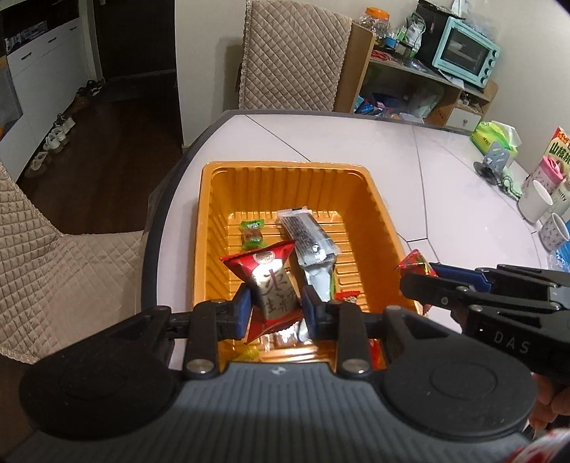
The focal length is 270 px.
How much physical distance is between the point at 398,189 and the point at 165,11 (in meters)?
2.60

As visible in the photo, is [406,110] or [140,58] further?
[140,58]

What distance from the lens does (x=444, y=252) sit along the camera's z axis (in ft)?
1.18

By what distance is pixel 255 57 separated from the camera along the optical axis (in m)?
0.91

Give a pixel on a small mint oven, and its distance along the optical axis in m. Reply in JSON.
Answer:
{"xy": [465, 57], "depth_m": 0.899}

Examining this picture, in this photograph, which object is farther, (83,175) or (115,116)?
(115,116)

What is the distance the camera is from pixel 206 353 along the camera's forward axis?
0.218ft

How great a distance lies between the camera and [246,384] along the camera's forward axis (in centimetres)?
5.4

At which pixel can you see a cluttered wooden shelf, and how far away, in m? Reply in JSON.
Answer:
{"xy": [402, 82], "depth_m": 1.281}

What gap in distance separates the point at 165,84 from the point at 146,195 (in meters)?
1.43

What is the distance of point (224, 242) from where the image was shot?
305 mm

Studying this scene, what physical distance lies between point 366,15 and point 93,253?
4.640ft

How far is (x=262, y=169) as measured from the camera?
12.48 inches

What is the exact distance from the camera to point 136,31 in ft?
5.89

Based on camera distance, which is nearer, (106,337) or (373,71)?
(106,337)

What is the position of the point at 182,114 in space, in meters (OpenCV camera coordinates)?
(-0.522, -0.607, 1.302)

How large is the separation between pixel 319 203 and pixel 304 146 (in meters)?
0.15

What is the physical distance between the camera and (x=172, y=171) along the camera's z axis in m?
0.40

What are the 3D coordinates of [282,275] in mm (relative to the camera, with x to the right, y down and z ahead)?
(2, 28, 148)
